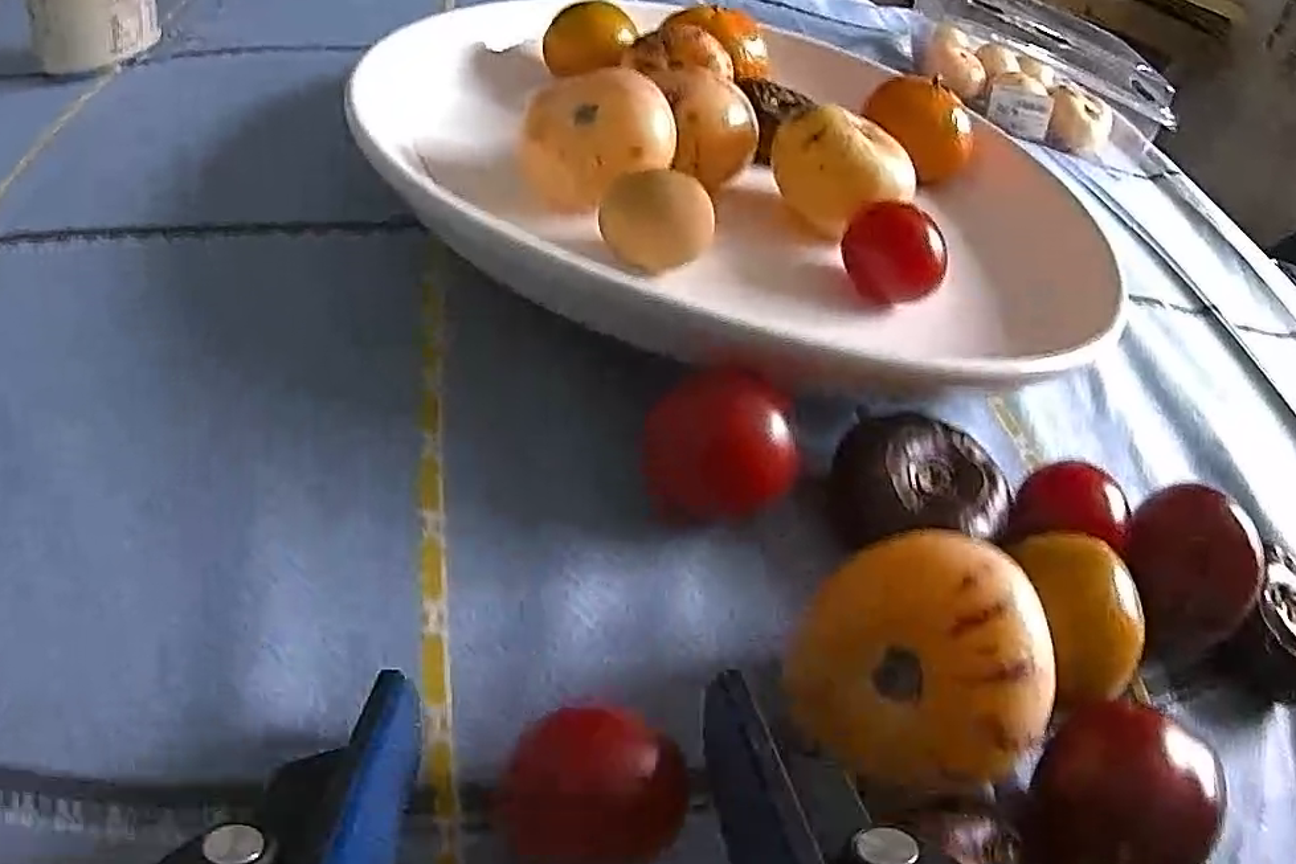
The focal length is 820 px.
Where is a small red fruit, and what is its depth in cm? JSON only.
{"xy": [595, 786], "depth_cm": 10.5}
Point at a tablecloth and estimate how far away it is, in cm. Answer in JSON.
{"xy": [32, 512], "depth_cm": 14.5}
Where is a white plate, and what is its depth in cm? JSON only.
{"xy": [1025, 327], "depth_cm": 21.6}
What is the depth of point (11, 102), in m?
0.269
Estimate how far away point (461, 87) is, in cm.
26.5
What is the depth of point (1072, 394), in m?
0.222
